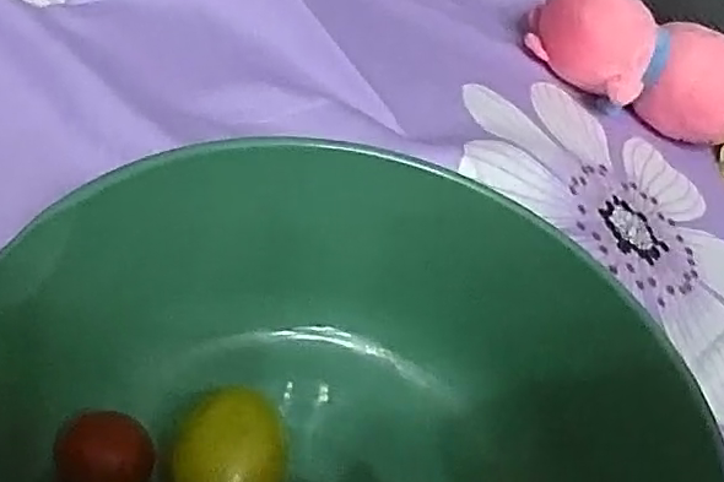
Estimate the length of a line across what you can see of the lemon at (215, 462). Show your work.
Physical size ≈ 3.7 cm
Edge pixels: (167, 481), (285, 435)
Size in pixels = √((285 - 167)² + (481 - 435)²) = 127 px
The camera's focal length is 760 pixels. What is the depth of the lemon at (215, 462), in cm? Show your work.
Distance from the camera = focal length · physical size / size in pixels = 760 · 3.7 / 127 = 22.1 cm
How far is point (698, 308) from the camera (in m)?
0.41
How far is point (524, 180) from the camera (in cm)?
39.3
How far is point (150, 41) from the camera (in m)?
0.34
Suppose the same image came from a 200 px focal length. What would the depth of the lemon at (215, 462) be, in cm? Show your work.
Distance from the camera = focal length · physical size / size in pixels = 200 · 3.7 / 127 = 5.8 cm
